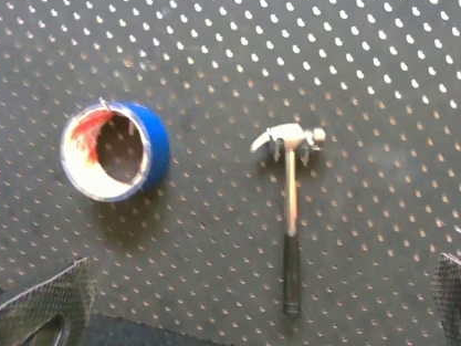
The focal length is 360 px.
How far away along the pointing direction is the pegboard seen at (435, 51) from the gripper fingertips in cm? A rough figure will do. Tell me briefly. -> Still 26cm.
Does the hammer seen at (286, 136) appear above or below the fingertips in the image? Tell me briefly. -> In the image, the hammer seen at (286, 136) is above the fingertips.
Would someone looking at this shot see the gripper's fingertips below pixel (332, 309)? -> No.
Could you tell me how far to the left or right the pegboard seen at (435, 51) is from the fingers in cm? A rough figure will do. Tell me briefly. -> Should be 15cm to the right.
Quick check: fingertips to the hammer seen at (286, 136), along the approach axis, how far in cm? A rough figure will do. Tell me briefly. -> Approximately 22cm.
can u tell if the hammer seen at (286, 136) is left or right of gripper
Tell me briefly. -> Right!
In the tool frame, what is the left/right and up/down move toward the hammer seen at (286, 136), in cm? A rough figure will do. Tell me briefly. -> You'd move 2cm to the right and 7cm down.
